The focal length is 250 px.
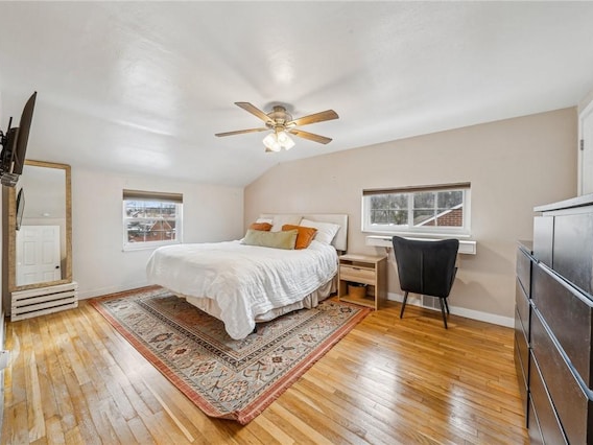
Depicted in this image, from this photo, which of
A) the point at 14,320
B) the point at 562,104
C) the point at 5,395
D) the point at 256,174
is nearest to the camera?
the point at 5,395

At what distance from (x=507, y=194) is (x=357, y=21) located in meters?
2.46

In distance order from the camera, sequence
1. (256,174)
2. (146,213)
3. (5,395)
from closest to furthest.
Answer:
1. (5,395)
2. (146,213)
3. (256,174)

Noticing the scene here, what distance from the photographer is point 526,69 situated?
1.78m

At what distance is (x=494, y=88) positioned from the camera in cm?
203

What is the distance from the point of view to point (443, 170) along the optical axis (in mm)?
3035

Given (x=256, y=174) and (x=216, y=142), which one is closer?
(x=216, y=142)

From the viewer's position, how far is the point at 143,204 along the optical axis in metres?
4.13

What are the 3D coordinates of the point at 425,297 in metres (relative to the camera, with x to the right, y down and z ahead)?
(1.62, 0.94, 3.14)

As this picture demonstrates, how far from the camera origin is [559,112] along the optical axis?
2410 millimetres

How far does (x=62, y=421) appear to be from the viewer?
1465 millimetres

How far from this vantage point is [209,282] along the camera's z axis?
238cm

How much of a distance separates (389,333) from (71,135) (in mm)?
4092

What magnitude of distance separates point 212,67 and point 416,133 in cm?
248

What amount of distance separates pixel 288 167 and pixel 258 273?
265cm

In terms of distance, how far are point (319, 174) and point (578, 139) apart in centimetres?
289

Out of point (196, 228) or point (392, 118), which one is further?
point (196, 228)

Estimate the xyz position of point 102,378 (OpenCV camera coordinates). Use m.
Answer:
(-1.42, 1.14, 1.82)

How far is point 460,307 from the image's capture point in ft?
9.65

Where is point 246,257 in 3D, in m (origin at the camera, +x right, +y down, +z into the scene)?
(-0.54, 0.38, 2.72)

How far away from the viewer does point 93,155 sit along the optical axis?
10.5 ft

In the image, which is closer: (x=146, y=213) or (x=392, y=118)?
(x=392, y=118)

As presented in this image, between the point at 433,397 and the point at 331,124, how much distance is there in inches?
103
